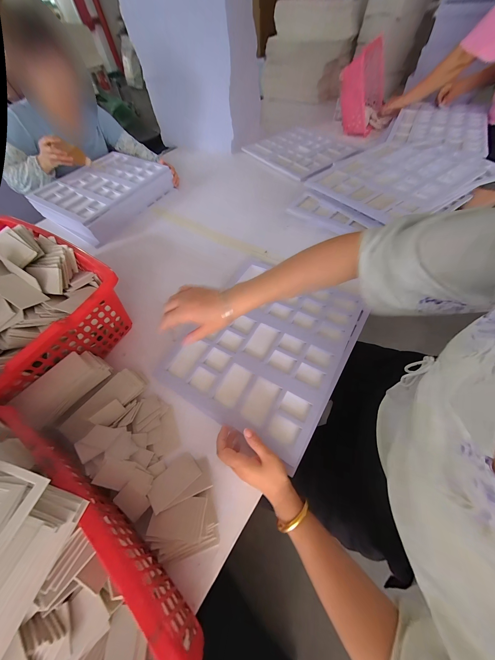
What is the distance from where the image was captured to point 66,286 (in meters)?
0.493

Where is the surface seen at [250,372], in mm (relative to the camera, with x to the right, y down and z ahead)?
(7, 93, 491)

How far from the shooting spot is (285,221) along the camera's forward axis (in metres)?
0.787

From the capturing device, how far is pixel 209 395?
18.61 inches

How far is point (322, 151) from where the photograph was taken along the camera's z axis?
40.67 inches

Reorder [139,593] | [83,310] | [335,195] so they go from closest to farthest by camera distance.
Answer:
1. [139,593]
2. [83,310]
3. [335,195]

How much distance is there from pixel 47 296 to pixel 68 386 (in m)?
0.201

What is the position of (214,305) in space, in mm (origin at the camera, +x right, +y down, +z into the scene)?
(-51, -39, 349)

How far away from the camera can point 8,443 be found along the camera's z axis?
30.8cm

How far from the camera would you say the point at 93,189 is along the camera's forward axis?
85.7 centimetres

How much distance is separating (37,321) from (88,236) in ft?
1.686

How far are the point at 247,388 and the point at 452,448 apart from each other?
32.4 centimetres

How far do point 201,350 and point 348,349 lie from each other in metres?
0.336

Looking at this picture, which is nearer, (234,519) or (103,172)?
(234,519)

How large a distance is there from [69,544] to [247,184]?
1.188 metres

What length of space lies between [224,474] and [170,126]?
1.603m

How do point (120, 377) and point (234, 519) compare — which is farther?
point (120, 377)

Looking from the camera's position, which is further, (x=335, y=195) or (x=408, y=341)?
(x=335, y=195)

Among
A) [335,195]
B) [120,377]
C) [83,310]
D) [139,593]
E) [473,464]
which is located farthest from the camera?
[335,195]

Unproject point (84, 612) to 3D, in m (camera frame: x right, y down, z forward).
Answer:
(-0.187, 0.324, 0.258)

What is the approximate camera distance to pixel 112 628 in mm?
260

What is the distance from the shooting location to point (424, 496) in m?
0.229

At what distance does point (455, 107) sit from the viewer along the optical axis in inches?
41.08
